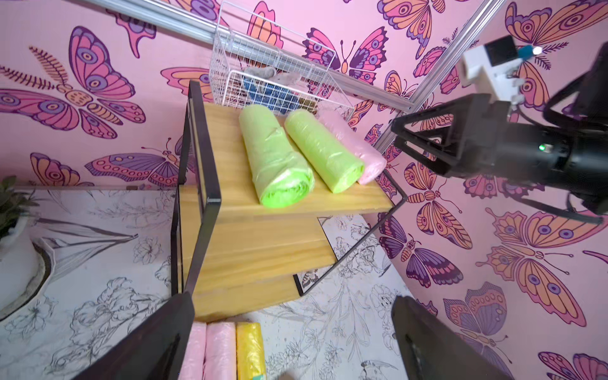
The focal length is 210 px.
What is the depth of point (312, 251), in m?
0.437
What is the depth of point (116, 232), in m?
0.472
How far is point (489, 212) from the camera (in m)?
0.595
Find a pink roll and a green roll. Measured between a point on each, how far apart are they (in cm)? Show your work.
Pink roll: at (328, 116), depth ~ 37.2 cm
Green roll: at (281, 170), depth ~ 20.8 cm
Gap in the image plane ~ 12.3 cm
Depth gap = 37.2 - 20.8 = 16.4 cm
Distance = sqrt(gap in the image plane**2 + depth gap**2) = sqrt(12.3**2 + 16.4**2) = 20.5 cm
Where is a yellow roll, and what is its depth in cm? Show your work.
Pixel: (250, 343)
Edge pixels: (236, 351), (263, 350)
Size in pixels = sqrt((263 - 236)**2 + (351 - 350)**2) = 27 px
Physical size ~ 4.8 cm
Depth = focal length * physical size / size in pixels = 210 * 4.8 / 27 = 37.3 cm
